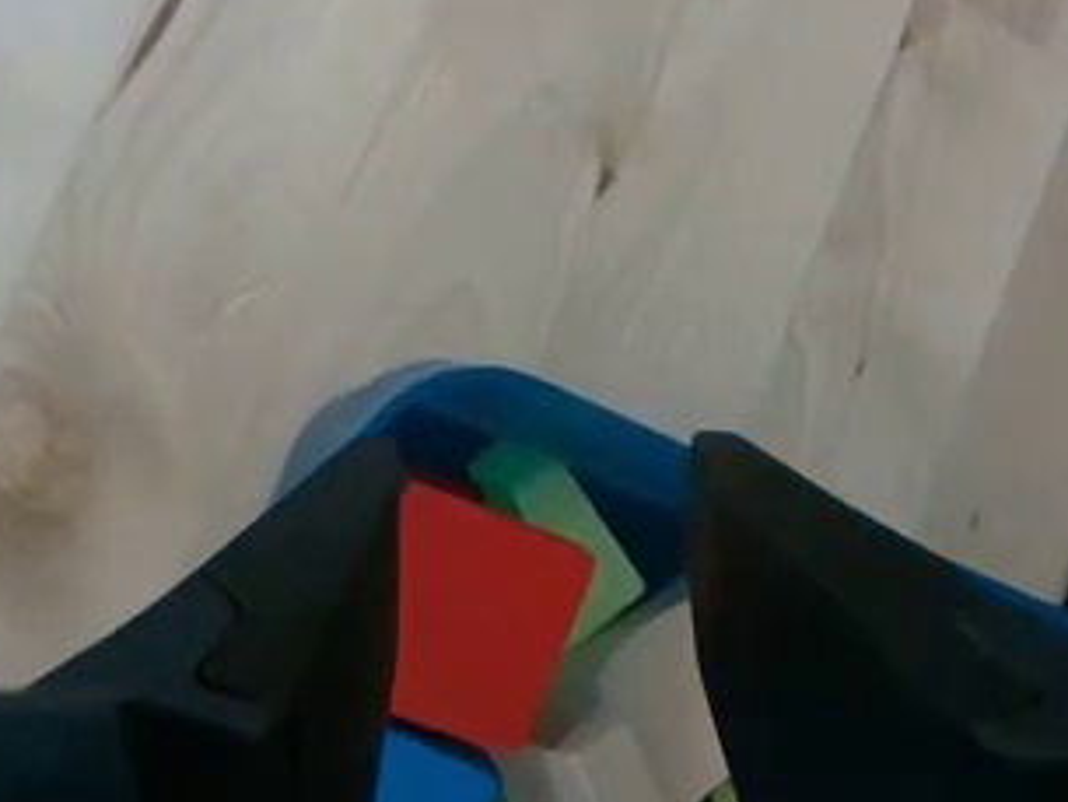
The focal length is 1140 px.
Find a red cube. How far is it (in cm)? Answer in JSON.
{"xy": [491, 583], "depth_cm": 15.1}
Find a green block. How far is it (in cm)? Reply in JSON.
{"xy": [509, 471], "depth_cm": 18.5}
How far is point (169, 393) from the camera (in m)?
0.202
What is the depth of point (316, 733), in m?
0.066
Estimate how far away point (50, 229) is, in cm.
19.6
